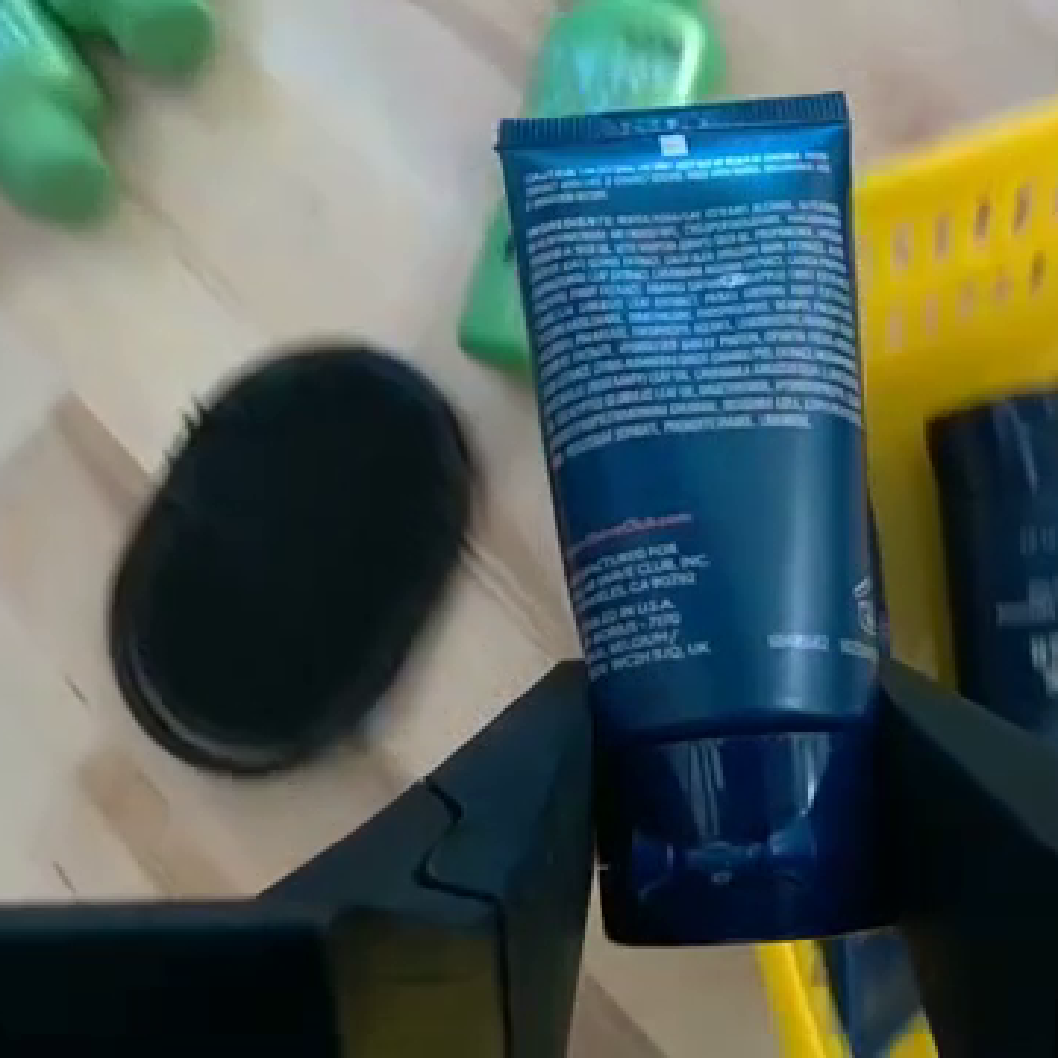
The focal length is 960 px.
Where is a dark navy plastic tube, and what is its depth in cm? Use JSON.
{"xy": [674, 204], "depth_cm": 9.6}
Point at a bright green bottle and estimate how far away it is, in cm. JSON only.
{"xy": [636, 48], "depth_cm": 18.9}
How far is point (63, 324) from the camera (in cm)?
22.7
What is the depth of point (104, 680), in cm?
21.2
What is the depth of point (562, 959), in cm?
8.0
